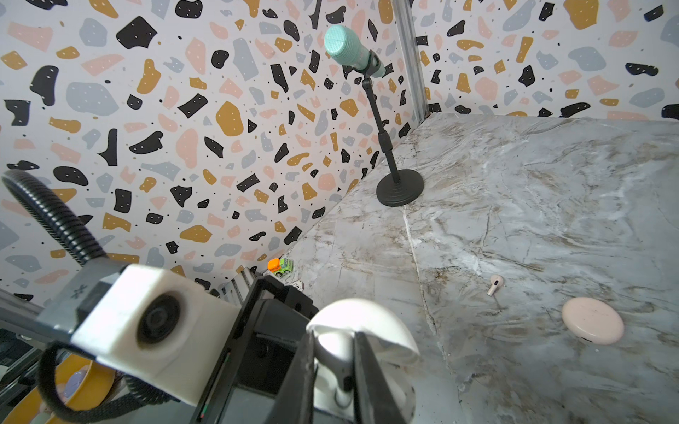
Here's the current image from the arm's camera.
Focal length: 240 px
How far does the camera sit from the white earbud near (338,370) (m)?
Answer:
0.082
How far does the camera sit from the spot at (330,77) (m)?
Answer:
0.624
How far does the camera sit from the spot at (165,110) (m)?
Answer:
0.462
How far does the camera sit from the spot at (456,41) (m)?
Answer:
0.617
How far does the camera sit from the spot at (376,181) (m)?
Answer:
0.654
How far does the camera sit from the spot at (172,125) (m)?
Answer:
0.473
